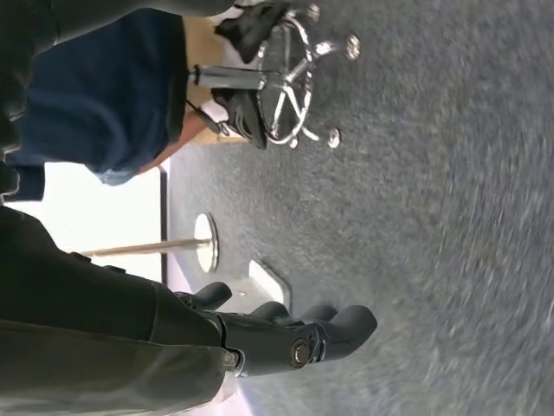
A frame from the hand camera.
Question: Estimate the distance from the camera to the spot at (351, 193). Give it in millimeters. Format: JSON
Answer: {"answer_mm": 648}

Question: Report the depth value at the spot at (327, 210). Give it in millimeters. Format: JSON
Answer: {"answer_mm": 714}

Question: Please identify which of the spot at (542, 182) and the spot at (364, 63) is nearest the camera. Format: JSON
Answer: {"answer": "spot at (542, 182)"}

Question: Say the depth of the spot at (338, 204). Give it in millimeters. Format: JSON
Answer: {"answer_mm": 681}

